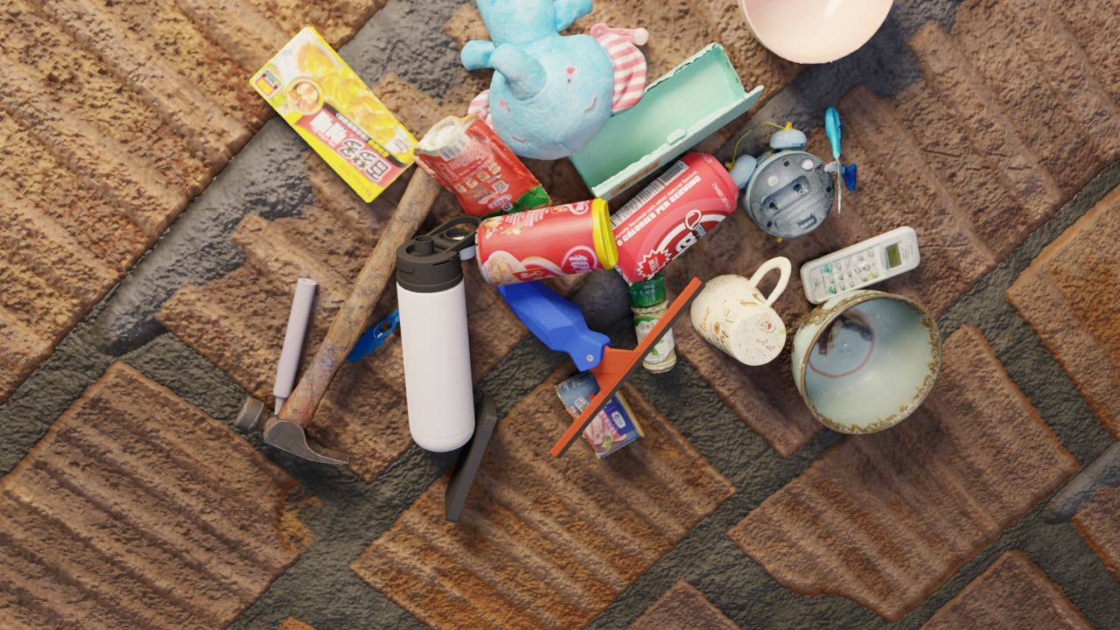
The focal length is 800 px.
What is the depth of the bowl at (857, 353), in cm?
88.3
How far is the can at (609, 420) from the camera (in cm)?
88.4
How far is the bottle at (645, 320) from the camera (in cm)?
86.6
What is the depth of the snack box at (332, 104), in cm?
75.6
